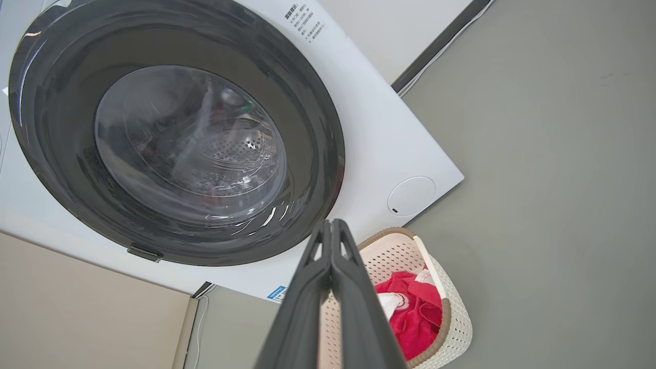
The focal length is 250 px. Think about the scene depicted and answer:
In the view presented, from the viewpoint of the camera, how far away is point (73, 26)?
10.84 inches
